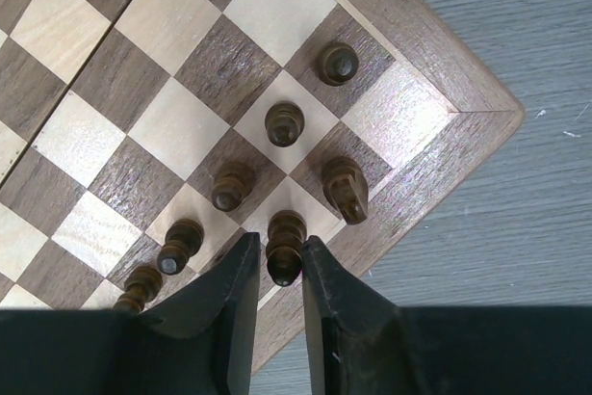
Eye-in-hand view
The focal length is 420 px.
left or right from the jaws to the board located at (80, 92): Left
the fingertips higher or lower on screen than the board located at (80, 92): Lower
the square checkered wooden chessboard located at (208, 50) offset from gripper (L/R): Left by 1 inch
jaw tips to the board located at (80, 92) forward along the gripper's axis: 2 inches
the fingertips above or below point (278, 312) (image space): Above
